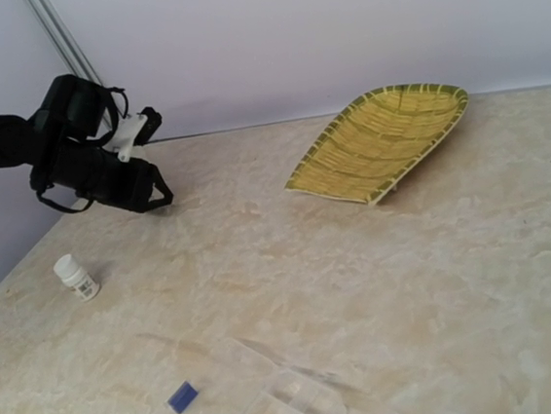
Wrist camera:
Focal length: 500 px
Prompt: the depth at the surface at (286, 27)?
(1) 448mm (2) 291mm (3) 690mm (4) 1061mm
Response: (3)

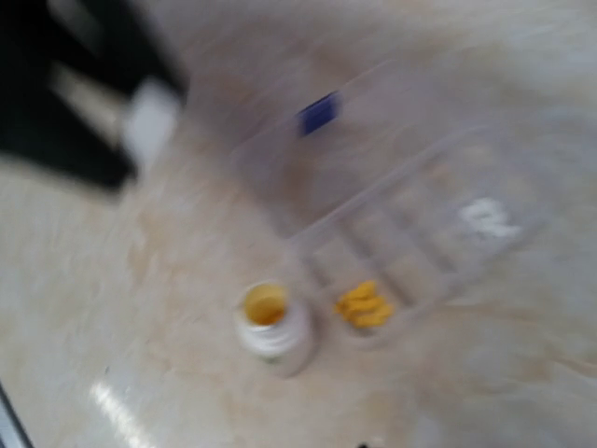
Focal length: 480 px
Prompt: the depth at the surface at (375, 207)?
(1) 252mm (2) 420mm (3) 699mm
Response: (1)

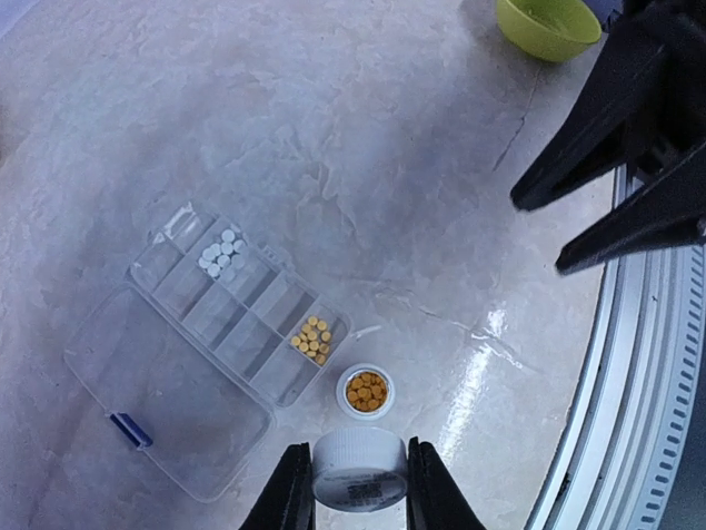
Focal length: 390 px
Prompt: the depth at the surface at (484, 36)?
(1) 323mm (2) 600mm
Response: (1)

